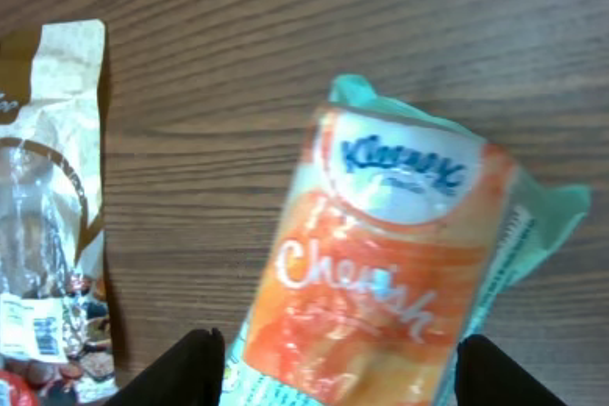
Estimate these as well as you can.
Seen by the camera, which item is not farther right, the beige snack pouch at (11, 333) or the teal packet at (420, 224)? Format: JSON -> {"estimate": "the beige snack pouch"}
Which wording, closer to or farther from, turns 'the teal packet at (420, 224) is ___ the lens than the beige snack pouch' into an incorrect statement? Format: JSON -> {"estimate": "farther from"}
Splitting the image down the middle, would the right piece hold more or less of the beige snack pouch than the left piece? Format: JSON -> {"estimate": "less"}
If the items were numbered upward starting from the bottom of the picture, which of the teal packet at (420, 224) or the beige snack pouch gets the smaller number? Format: JSON -> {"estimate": "the beige snack pouch"}
With two side-by-side cameras at this spot, which would have the bigger pixel offset between views: the teal packet at (420, 224) or the beige snack pouch? Format: JSON -> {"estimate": "the teal packet"}
